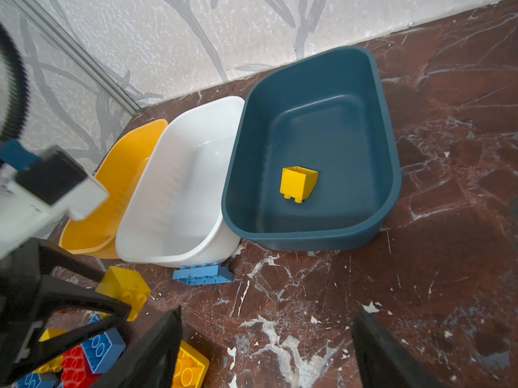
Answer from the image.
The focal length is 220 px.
Tell me the gap between the fingertips and the teal tub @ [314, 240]. 0.099 meters
